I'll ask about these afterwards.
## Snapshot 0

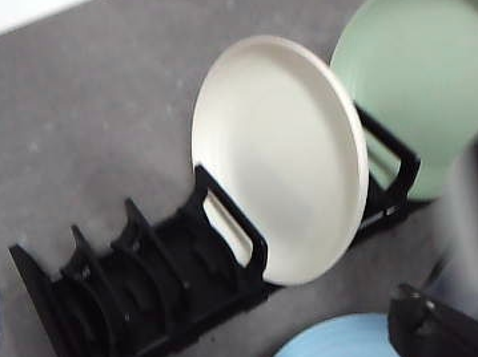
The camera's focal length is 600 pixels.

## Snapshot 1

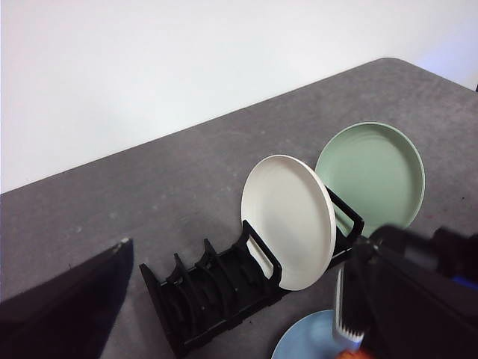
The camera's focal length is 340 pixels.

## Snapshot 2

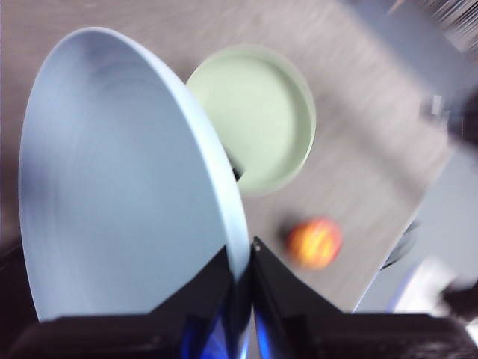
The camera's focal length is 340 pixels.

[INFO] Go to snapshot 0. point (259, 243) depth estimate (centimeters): 48
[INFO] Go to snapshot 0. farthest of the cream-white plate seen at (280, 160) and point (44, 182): point (44, 182)
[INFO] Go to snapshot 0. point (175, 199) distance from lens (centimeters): 60
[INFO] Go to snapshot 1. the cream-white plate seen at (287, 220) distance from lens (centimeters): 53
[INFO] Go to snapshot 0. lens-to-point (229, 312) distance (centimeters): 51
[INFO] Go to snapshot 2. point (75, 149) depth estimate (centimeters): 21
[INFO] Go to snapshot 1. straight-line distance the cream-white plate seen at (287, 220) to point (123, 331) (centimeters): 29
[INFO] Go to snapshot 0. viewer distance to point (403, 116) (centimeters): 57
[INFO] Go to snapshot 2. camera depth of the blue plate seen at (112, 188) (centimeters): 19
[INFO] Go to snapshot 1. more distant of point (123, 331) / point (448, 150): point (448, 150)
